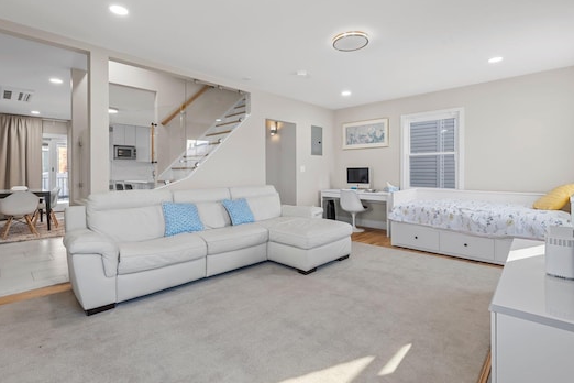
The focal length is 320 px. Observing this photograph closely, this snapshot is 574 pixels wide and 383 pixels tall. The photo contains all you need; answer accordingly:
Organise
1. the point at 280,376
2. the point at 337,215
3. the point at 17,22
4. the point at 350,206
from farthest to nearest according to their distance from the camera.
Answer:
the point at 337,215 → the point at 350,206 → the point at 17,22 → the point at 280,376

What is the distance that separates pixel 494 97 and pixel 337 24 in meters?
3.13

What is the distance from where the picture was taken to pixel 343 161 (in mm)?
6535

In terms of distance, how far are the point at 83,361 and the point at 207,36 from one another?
9.36 ft

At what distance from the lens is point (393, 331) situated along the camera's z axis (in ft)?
7.26

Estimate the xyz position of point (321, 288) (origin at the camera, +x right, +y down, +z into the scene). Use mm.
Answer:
(314, 889, 2972)

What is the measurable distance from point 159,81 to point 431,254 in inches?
164

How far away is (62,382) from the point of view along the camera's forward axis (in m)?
1.65

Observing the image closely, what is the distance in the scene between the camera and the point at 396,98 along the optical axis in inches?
223

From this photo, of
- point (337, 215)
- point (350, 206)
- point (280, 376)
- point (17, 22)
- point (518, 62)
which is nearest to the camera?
point (280, 376)

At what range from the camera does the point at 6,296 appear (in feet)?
9.06

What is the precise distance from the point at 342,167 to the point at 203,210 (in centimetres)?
359

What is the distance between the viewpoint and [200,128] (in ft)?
14.8

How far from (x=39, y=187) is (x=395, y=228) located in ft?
27.0

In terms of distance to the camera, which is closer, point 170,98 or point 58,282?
point 58,282

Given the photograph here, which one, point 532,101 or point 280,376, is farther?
point 532,101

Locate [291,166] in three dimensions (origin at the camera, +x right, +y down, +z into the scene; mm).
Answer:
(85, -469, 5901)

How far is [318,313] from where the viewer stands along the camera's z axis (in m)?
2.48

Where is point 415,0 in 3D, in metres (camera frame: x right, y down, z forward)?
(1.00, -1.49, 2.45)

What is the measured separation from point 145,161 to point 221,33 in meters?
1.76

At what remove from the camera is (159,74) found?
13.0ft

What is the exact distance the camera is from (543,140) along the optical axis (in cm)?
432

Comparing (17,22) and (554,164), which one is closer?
(17,22)
